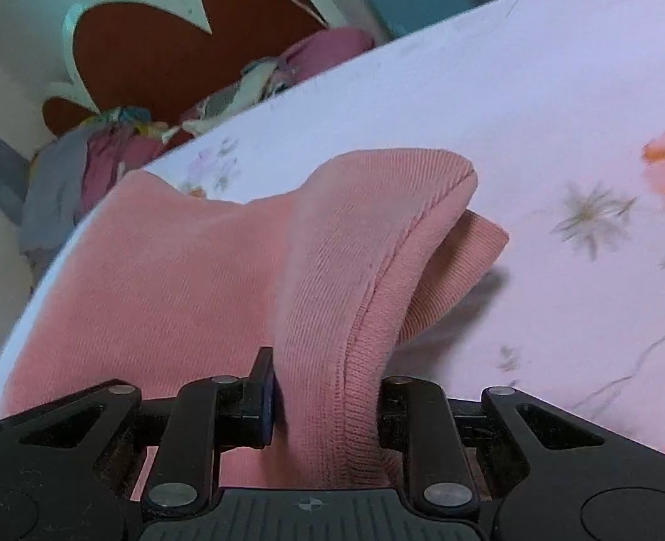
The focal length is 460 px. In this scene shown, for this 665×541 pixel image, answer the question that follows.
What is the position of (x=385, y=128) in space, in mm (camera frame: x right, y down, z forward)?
(43, -113, 363)

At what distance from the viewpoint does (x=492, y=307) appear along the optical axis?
0.217 meters

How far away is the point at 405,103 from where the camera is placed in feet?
1.207

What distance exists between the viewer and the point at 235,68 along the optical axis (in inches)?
53.88

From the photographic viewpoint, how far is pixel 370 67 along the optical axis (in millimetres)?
439

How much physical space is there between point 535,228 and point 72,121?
196.8cm

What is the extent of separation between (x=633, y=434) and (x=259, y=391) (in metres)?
0.144

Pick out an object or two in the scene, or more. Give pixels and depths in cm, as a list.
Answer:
- sheet (625, 125): 22.5 cm

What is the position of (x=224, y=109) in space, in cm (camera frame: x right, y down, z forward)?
(-29.9, -44.9, 122.6)

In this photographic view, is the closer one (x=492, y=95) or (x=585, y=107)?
(x=585, y=107)

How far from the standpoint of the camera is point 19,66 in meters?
1.554

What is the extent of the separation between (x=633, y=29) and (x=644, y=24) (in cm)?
1.2

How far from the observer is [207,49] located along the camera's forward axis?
133.2cm

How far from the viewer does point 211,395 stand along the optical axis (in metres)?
0.092

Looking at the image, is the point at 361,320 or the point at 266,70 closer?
the point at 361,320

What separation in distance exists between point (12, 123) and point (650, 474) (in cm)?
224.5

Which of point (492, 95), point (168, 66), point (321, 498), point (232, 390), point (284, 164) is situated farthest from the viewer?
point (168, 66)

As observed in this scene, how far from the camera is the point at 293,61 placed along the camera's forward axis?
125.1 cm
